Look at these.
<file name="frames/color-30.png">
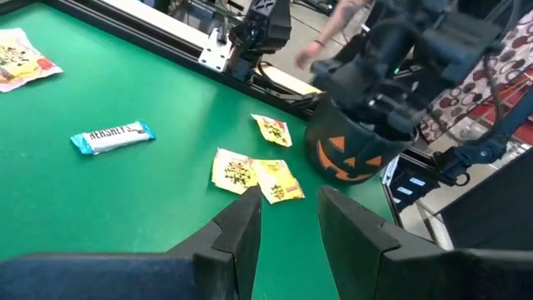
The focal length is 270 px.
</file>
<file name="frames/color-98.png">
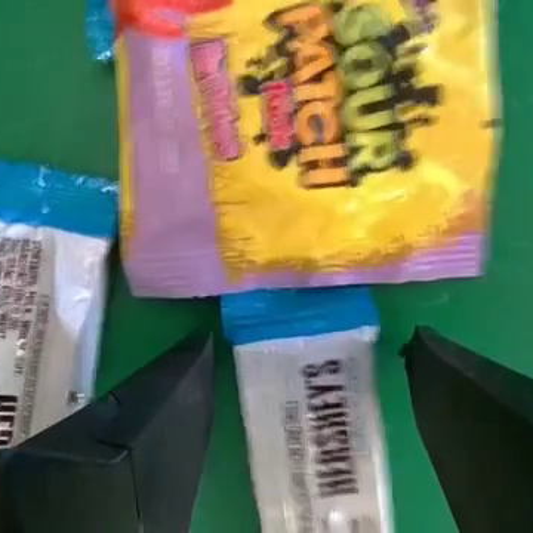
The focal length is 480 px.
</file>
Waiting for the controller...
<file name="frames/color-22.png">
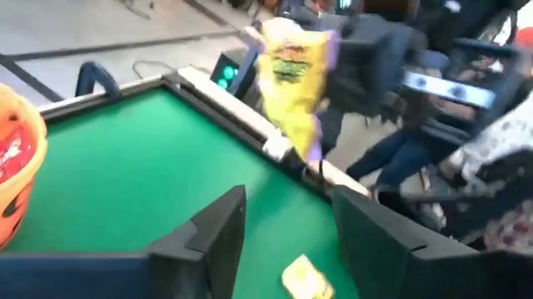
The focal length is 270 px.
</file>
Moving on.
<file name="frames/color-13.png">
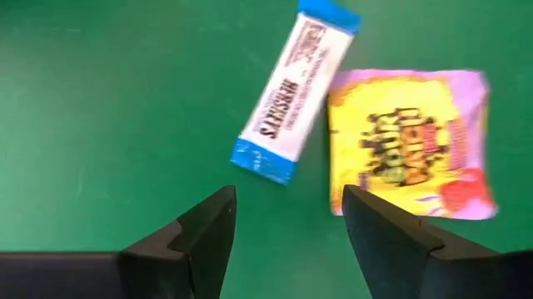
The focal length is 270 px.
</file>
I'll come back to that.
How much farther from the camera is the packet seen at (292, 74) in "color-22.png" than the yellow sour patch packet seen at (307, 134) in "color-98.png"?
5.5 centimetres
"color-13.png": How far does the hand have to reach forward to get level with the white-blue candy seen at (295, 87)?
Around 4.4 centimetres
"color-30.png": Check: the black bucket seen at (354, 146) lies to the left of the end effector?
No
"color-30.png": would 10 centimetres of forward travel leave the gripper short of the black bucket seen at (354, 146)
Yes
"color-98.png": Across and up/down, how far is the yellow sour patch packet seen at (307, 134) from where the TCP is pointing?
Left: 0.3 centimetres / up: 4.7 centimetres
